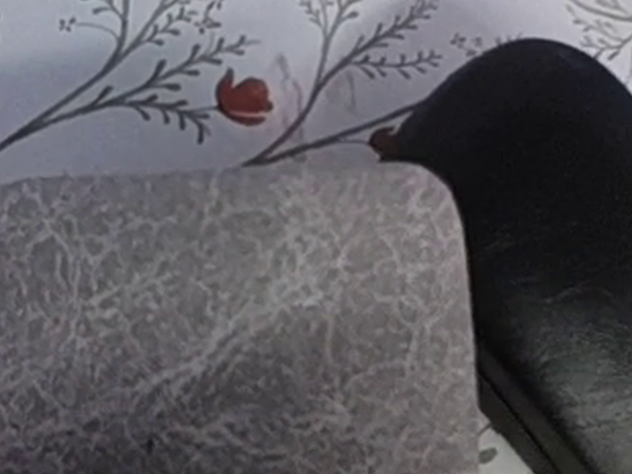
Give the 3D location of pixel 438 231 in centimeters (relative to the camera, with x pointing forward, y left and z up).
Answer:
(8.4, -1.5, 0.1)

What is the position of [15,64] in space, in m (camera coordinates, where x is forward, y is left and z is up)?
(0.117, 0.055, 0.032)

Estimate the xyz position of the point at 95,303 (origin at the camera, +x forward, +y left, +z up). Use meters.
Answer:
(0.075, 0.025, -0.008)

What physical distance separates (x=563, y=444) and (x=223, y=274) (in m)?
0.074

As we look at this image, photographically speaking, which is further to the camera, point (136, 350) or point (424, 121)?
point (424, 121)

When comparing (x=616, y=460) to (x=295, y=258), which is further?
(x=616, y=460)

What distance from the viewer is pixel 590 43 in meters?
0.169

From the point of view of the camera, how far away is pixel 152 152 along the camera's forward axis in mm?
125

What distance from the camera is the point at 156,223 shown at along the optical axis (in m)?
0.077

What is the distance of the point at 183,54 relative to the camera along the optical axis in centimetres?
12.9

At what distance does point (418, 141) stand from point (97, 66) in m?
0.061

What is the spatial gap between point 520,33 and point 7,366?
0.138 meters

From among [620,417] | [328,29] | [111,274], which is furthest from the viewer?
[328,29]

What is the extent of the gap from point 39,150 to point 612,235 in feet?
0.338

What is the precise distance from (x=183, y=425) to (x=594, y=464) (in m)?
0.078

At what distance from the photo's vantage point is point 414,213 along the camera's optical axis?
0.084 m

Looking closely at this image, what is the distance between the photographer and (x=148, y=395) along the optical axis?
0.076 meters

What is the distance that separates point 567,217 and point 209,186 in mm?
67

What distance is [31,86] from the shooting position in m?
0.118

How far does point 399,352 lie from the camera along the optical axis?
0.082m

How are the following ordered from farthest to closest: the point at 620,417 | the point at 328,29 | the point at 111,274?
the point at 328,29 → the point at 620,417 → the point at 111,274

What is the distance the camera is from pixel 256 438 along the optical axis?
0.078 meters
